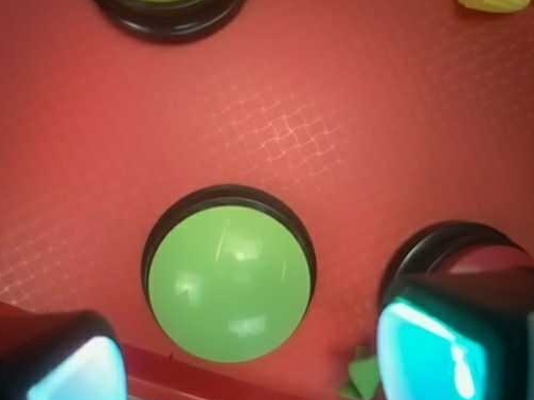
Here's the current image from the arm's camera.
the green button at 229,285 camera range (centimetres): 15.0
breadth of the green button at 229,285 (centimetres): 7.1
